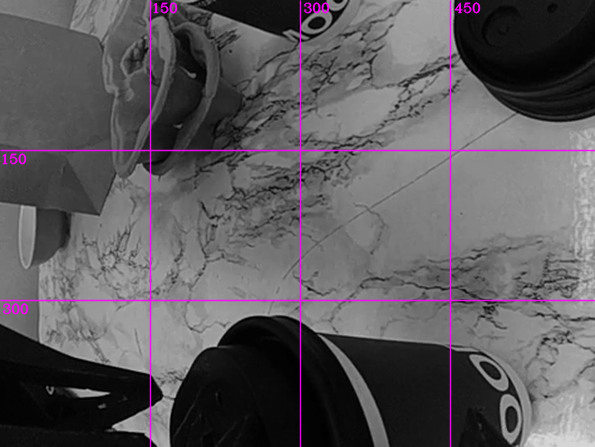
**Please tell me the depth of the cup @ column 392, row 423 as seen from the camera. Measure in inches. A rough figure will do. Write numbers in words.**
Four inches

